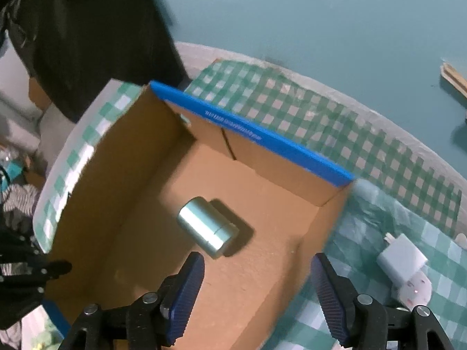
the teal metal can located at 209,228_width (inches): 1.6
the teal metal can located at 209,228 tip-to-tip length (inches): 2.6
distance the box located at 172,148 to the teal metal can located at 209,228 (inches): 5.7
